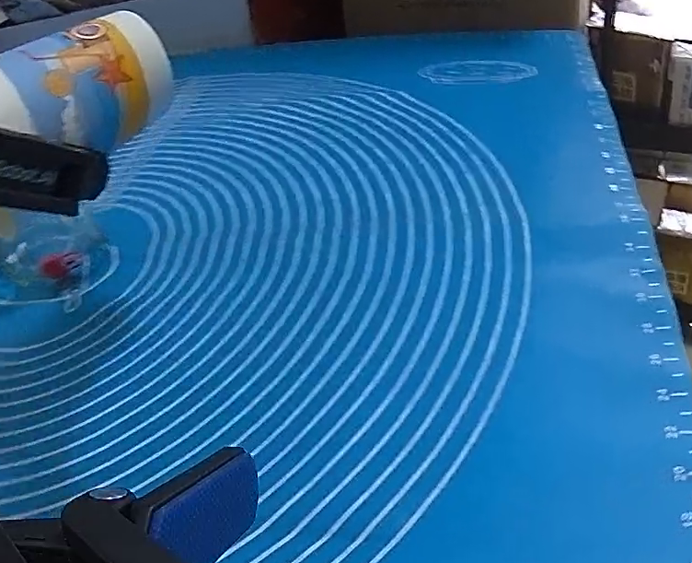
Prompt: How far into the scene is pixel <258, 10>, counting from the camera? Answer in a sentence.
Response: Looking through the camera, pixel <258, 10> is about 63.0 cm away.

Prompt: From where the camera is, is pixel <167, 416> the more distant one compared to pixel <325, 10>?
Response: no

Prompt: Camera distance of pixel <570, 335>? Answer in a sentence.
Response: Pixel <570, 335> has a depth from the camera of 28.1 cm.

Prompt: Camera-wise, pixel <112, 418> or pixel <55, 103>, which is closer? Answer in a sentence.
Response: The nearer to the camera, of pixel <112, 418> and pixel <55, 103>, is pixel <55, 103>.

